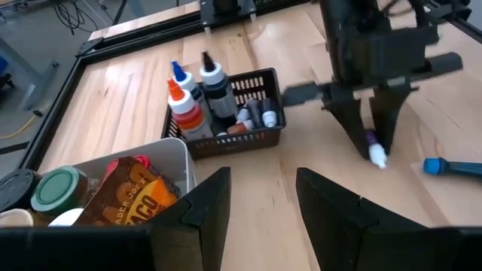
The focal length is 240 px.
Operator: How far apart sideways are the gripper tips and the white cap at [213, 77], and in what direction? In m, please. Count right as positive.
Robot: -0.05
Operator: In the eye-in-hand camera, how far vertically is the white cap at [213, 77] from the gripper's approach line? In m, please. Count down as positive.
Robot: -0.02
Operator: Is the basket at [254, 83] at a distance of less than 0.6 m from the tips of the gripper fingers? True or false?
Robot: true
Operator: Moving forward 0.3 m along where it's aimed, does the hand stay short of the white cap at [213, 77]? True or false?
Robot: false
